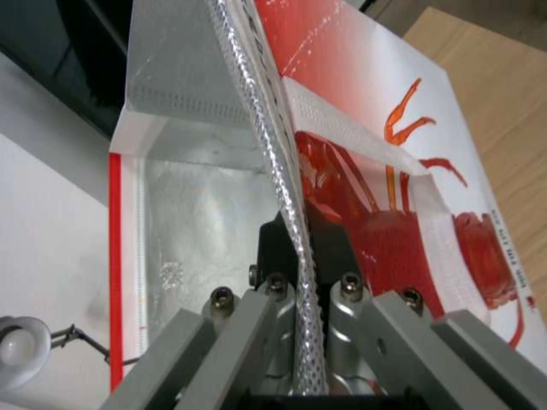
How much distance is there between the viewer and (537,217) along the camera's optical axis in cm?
31.5

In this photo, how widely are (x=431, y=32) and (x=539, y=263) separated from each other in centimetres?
45.0

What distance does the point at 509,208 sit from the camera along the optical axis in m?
0.34

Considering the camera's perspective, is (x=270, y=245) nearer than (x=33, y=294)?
Yes

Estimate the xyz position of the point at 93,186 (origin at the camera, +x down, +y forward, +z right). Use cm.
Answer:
(-4.1, 76.5, -49.1)

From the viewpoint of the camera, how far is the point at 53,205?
0.74m

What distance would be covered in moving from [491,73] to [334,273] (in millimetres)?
506

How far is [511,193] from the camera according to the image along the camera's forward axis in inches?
13.58

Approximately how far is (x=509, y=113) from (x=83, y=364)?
1378mm

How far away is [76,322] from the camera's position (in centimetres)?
94.9

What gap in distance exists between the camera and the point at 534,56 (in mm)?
396

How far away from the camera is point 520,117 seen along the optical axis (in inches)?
14.75

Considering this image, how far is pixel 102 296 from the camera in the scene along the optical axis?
2.974 ft

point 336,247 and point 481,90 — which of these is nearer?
point 336,247

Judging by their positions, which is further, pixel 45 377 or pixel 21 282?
pixel 45 377

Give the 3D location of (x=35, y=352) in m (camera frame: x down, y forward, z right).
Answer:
(0.241, 0.611, -0.520)

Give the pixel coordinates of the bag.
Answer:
(364, 113)
